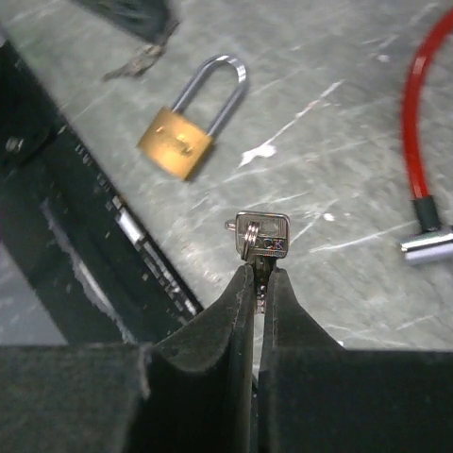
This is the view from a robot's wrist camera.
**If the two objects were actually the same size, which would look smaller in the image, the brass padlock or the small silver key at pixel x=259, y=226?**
The brass padlock.

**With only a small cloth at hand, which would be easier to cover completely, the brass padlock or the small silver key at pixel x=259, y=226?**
The small silver key.

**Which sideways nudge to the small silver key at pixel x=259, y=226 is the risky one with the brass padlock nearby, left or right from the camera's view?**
Left.

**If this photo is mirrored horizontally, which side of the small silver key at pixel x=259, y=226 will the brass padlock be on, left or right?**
Right.

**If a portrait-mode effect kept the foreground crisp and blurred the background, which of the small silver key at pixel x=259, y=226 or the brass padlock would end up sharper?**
The small silver key.

